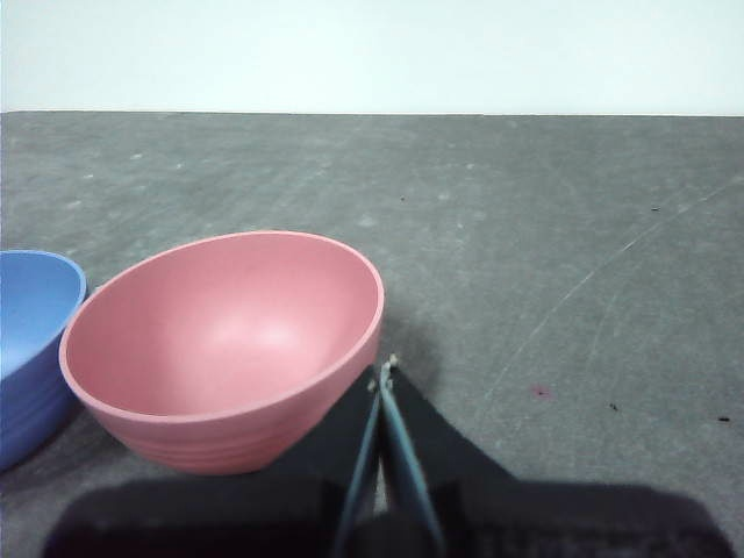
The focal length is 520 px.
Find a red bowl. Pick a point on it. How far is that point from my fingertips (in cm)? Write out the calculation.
Where the fingertips would meet: at (385, 403), depth ≈ 12.3 cm
Red bowl: at (215, 349), depth ≈ 31.1 cm
Ahead = object depth − fingertip depth = 31.1 − 12.3 = 18.8 cm
Right of the fingertips ≈ -9.9 cm
Down from the fingertips ≈ 1.3 cm
Distance = √(ahead² + right² + down²) = √(18.8² + (-9.9)² + 1.3²) = 21.3 cm
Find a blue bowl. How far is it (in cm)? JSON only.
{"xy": [42, 284], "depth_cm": 31.1}
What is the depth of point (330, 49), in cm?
72.3
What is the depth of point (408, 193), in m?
0.520
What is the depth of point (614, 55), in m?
0.655
